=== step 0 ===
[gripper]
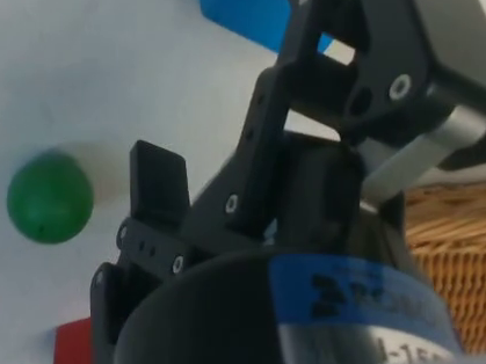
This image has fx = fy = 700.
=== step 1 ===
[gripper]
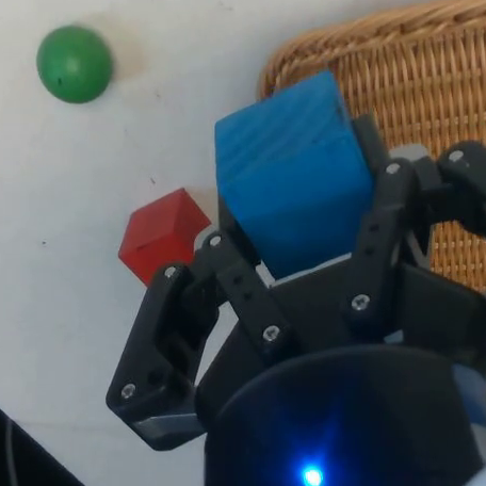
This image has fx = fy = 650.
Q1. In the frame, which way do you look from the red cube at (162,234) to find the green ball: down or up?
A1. up

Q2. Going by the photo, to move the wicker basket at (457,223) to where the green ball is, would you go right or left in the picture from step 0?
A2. left

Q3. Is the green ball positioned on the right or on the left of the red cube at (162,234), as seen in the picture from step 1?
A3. left

